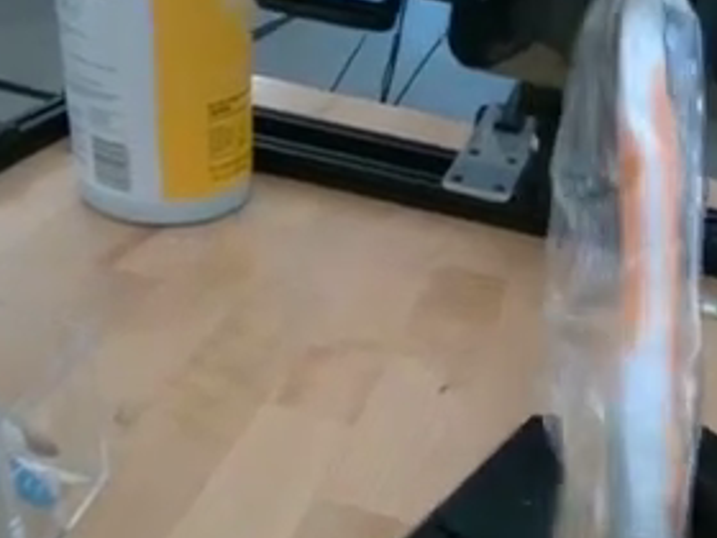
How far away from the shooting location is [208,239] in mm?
543

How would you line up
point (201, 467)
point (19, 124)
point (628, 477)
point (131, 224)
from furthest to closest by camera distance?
point (19, 124)
point (131, 224)
point (201, 467)
point (628, 477)

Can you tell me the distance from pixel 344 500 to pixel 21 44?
3.23m

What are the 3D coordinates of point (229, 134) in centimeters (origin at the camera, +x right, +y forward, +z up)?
(-7.7, 54.3, 8.3)

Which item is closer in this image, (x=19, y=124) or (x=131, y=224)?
(x=131, y=224)

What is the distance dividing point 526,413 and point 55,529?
0.21m

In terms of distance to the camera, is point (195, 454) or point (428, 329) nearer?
point (195, 454)

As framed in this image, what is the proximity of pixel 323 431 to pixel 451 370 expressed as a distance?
0.269 feet

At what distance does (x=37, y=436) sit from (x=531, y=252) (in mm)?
318

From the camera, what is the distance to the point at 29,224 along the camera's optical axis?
0.54 metres

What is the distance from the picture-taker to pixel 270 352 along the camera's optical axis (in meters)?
0.45

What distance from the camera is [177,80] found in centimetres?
50.5

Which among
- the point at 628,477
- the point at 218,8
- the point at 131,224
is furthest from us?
the point at 131,224

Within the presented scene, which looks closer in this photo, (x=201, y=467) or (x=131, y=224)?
(x=201, y=467)

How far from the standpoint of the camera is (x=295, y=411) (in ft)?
1.35

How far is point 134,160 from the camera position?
0.53 metres

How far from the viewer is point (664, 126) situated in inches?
3.94

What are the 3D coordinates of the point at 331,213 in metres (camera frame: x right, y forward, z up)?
(-0.016, 0.583, 0.037)

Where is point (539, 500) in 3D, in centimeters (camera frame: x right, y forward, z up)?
(1.7, 7.7, -2.2)

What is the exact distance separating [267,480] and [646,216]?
11.91 inches

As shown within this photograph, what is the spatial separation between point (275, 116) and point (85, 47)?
18.0 centimetres

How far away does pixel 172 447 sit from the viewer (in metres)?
0.39

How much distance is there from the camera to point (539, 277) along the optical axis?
1.732 feet
